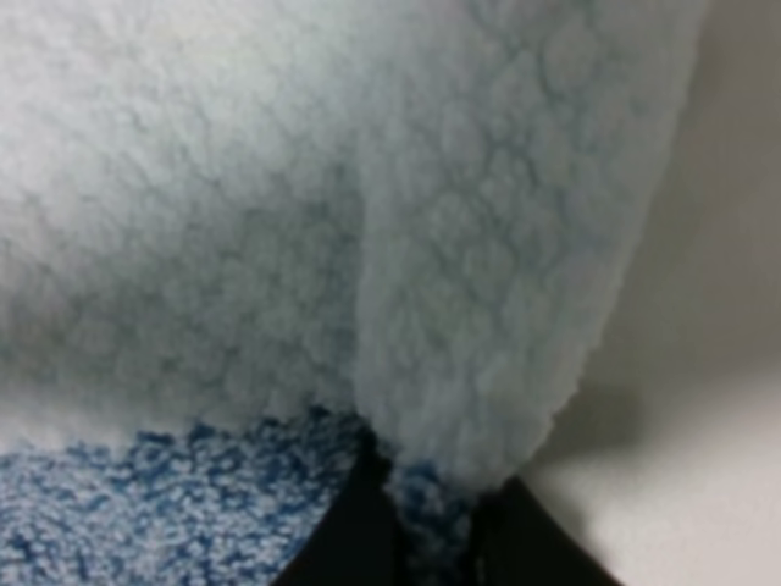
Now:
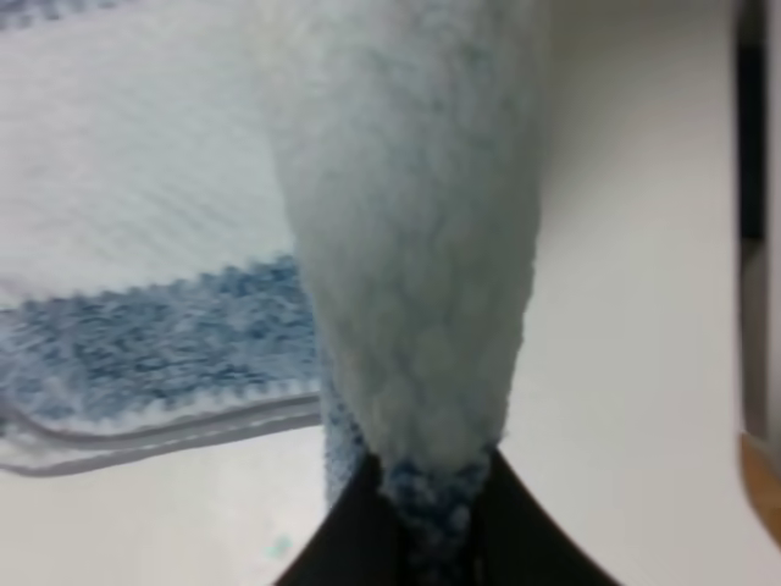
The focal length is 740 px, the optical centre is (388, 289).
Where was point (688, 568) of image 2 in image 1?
out of view
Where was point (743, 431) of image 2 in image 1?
out of view
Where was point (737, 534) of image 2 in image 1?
out of view
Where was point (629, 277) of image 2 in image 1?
out of view
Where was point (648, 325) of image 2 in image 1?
out of view
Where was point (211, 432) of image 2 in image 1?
out of view
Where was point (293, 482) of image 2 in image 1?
out of view
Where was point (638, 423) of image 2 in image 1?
out of view
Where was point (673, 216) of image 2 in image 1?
out of view
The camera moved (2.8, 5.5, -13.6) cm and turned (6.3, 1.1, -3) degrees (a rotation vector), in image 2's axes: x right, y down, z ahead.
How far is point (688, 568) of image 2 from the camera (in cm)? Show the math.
In image 1: out of view, so can't triangulate
Depth by eye: about 26.4 cm
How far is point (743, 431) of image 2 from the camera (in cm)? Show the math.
In image 1: out of view, so can't triangulate
Depth by eye: about 25.6 cm
